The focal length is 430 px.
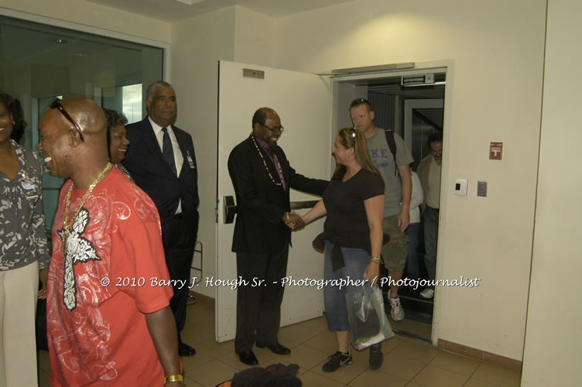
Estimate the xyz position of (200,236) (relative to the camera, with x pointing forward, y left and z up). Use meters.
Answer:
(4.25, 0.89, -0.43)

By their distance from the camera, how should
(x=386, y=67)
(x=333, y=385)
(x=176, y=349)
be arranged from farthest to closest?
(x=386, y=67)
(x=333, y=385)
(x=176, y=349)

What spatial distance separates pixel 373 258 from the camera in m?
2.60

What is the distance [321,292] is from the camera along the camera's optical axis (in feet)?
12.8

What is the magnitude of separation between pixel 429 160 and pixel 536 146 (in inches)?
64.7

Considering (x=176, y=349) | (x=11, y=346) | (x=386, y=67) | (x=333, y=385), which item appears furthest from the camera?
(x=386, y=67)

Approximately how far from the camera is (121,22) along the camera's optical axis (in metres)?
4.00

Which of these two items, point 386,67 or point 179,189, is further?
point 386,67

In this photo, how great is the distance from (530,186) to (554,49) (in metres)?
0.97

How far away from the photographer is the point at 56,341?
1.22 meters

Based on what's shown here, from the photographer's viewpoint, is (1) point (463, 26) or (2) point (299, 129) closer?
(1) point (463, 26)

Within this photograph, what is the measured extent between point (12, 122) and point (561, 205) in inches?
108

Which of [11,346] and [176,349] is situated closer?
[176,349]

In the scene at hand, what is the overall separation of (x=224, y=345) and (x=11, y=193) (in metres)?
1.93

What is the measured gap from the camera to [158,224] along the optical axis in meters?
1.23

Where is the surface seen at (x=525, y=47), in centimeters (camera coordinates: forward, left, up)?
(283, -155, 96)

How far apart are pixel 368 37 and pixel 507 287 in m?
2.19

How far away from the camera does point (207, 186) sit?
415cm

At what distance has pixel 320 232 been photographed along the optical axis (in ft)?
12.5

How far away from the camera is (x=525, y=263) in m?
2.90

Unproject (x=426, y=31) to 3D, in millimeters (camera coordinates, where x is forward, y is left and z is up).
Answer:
(3232, -1023, 1222)

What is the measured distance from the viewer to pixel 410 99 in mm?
6105

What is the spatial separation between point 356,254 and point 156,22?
3167 mm
